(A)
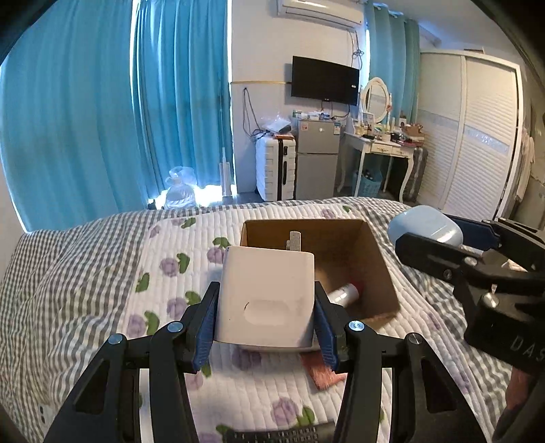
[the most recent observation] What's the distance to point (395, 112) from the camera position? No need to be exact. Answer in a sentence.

It's about 6 ft away.

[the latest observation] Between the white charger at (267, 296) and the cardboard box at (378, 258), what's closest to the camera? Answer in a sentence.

I'd say the white charger.

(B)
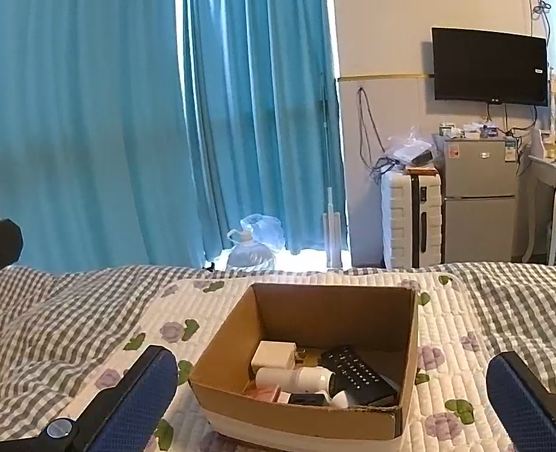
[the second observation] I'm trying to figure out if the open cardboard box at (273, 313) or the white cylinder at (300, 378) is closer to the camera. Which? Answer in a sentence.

The closer one is the white cylinder.

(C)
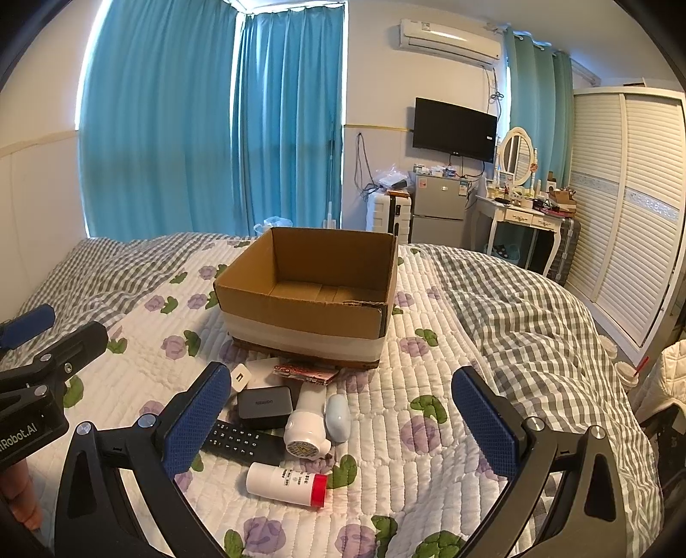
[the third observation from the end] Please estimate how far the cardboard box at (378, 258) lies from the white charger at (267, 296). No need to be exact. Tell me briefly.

1 ft or so.

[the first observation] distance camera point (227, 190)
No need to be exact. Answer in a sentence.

I'd say 7 ft.

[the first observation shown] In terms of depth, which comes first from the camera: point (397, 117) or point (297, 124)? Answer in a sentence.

Point (297, 124) is in front.

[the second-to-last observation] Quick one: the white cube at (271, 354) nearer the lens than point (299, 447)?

no

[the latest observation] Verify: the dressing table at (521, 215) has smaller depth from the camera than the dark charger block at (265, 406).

no

